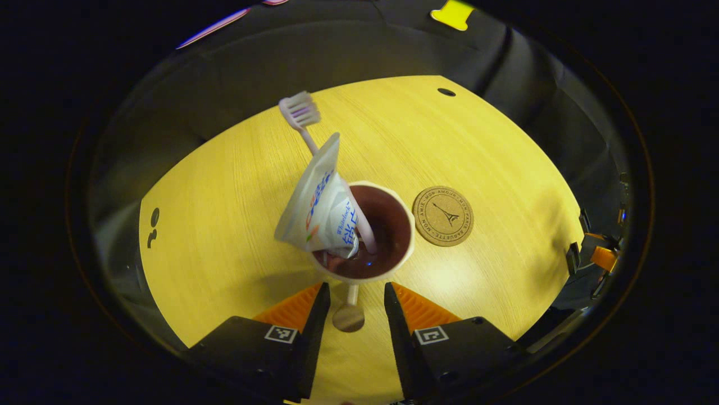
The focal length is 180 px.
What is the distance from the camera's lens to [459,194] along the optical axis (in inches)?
9.14

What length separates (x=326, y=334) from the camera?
0.16 m

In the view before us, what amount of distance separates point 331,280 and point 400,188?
0.524 feet

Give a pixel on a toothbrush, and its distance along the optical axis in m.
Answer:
(300, 112), 0.066 m

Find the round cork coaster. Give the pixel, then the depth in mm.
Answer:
(443, 216), 218 mm

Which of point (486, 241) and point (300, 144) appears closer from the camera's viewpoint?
point (486, 241)

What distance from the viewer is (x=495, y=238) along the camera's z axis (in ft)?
0.68

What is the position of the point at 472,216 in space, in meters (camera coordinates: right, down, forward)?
(0.161, 0.013, 0.219)

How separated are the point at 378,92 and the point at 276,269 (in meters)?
0.44

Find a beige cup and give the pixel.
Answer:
(393, 261)

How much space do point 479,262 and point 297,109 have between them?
0.873 ft

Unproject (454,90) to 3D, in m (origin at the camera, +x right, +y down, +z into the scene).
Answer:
(0.281, -0.393, 0.365)

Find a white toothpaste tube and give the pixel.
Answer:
[320,211]

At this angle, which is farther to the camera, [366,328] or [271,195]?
[271,195]

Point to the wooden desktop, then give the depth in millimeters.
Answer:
(224, 225), 213 millimeters

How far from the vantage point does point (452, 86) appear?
1.234 ft

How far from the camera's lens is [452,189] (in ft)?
0.77

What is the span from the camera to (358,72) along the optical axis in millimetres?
308

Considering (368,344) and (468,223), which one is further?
(468,223)

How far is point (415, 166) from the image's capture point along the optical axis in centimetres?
25.0

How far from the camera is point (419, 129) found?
0.928 ft

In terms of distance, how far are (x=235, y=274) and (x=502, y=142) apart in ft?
1.89
